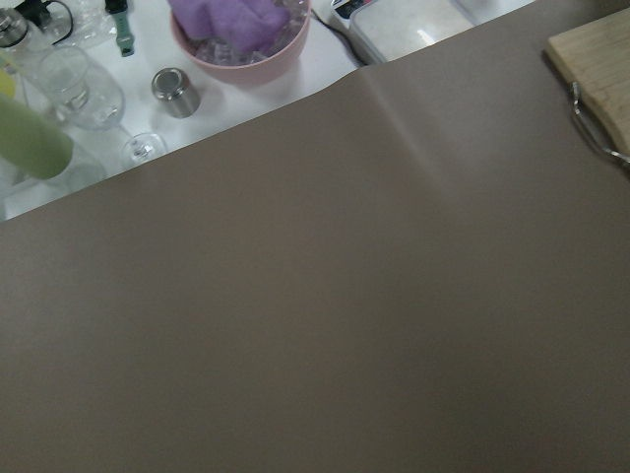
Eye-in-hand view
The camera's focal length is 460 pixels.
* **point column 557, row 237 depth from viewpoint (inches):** 18.7
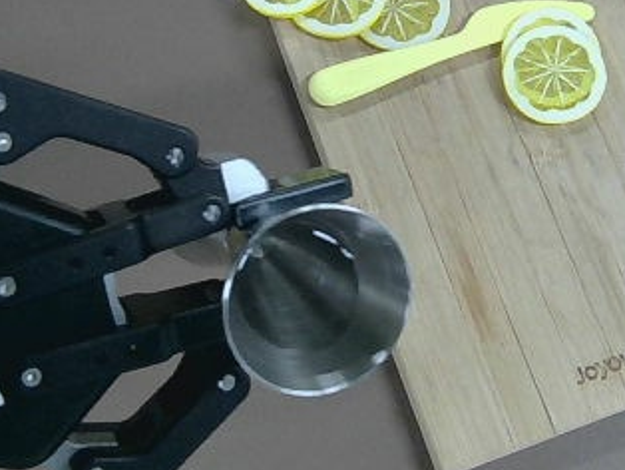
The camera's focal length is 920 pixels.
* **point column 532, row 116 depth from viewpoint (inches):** 20.0
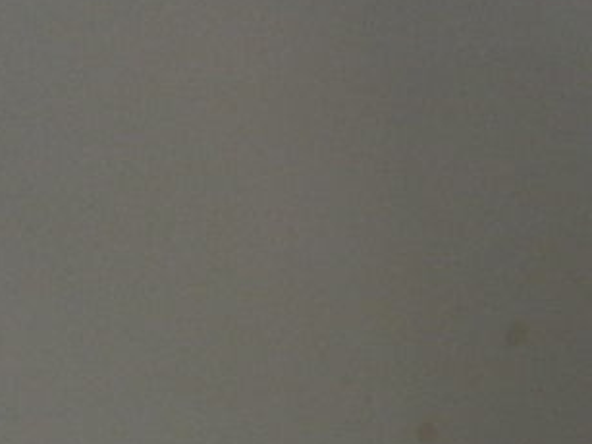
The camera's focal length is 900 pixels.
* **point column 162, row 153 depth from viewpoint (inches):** 17.6
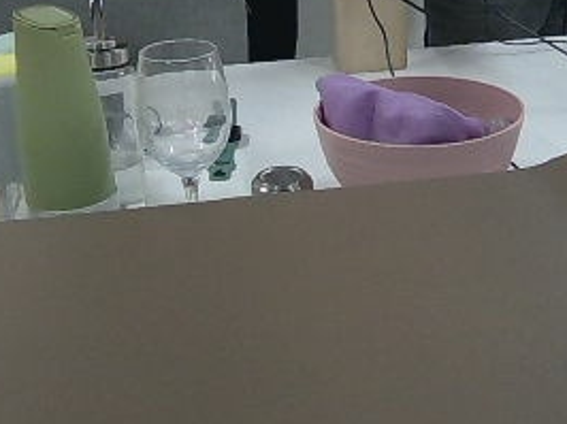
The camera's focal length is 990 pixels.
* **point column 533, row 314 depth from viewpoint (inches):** 22.3
